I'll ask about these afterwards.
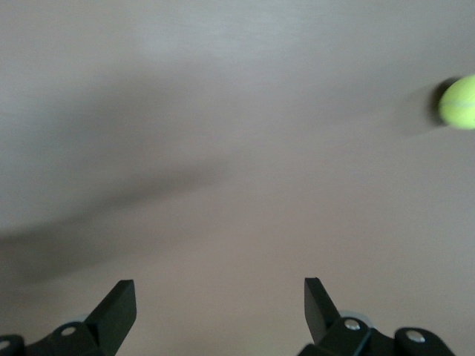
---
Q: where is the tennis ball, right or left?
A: right
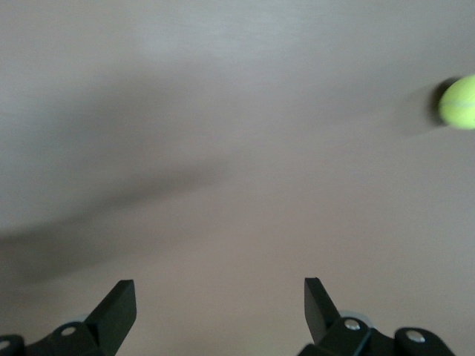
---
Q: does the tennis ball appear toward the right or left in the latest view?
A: right
